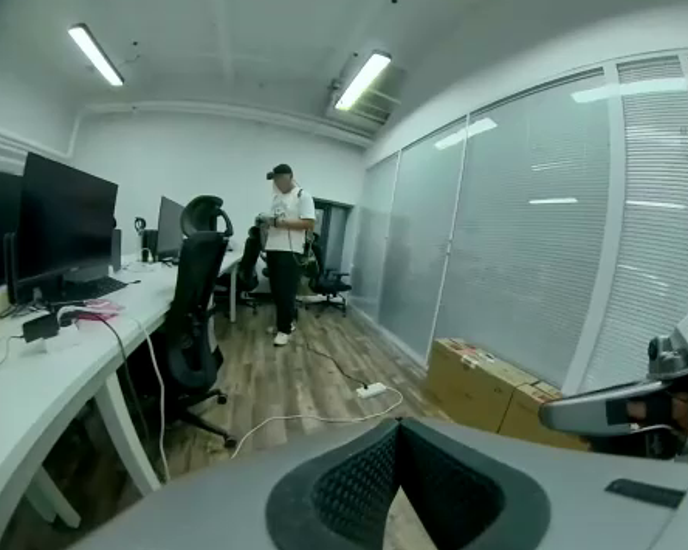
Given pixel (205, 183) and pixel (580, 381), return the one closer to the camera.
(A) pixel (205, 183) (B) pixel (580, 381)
B

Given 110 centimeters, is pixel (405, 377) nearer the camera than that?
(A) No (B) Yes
A

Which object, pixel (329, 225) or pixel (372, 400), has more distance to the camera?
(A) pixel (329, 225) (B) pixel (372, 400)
A

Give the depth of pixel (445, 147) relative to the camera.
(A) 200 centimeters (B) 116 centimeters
A

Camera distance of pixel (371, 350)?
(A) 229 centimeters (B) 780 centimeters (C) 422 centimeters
A

